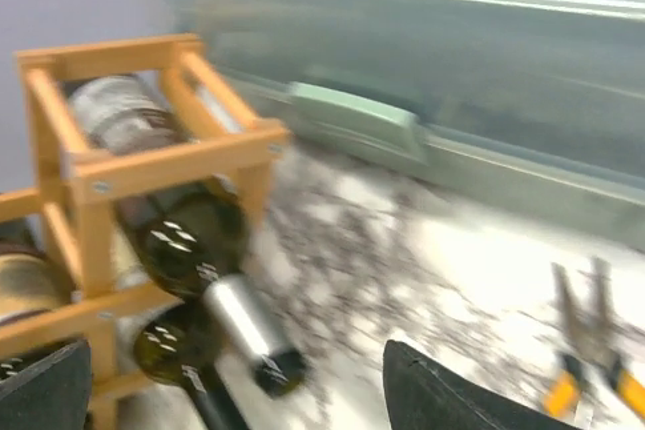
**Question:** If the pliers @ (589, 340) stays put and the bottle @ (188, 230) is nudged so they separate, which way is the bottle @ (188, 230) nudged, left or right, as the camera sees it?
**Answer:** left

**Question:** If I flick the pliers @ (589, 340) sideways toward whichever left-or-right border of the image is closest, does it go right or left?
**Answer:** right

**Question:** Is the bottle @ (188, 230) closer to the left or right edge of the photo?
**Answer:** left

